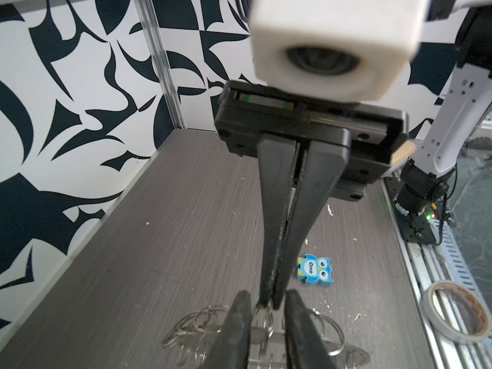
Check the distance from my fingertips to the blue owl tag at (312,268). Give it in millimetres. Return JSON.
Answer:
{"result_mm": 367}
